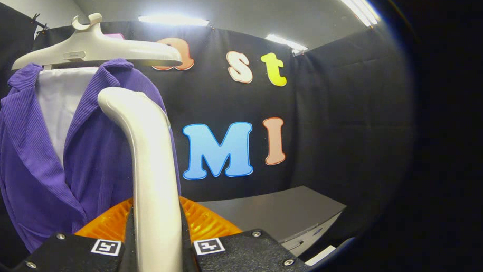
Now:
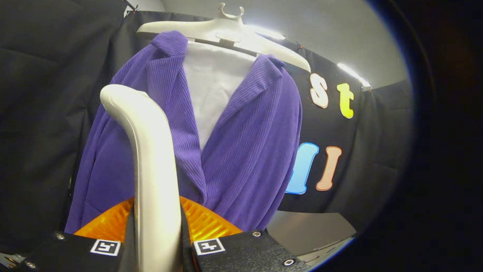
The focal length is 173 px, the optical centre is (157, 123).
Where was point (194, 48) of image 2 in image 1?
[43, 78]
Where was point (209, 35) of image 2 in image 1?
[63, 56]
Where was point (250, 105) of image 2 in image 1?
[92, 122]
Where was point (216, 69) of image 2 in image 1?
[64, 93]
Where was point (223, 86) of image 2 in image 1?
[70, 109]
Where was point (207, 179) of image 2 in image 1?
[78, 198]
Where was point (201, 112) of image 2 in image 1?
[58, 139]
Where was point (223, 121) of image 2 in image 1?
[70, 144]
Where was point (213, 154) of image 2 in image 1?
[73, 175]
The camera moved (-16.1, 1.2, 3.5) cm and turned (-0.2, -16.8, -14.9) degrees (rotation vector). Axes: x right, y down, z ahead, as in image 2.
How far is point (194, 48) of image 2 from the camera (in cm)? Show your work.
Same point in image 1: (43, 78)
Lens distortion: too large to triangulate
Estimated depth ≈ 28.4 cm
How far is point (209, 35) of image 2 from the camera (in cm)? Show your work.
Same point in image 1: (63, 56)
Lens distortion: too large to triangulate
Estimated depth ≈ 29.7 cm
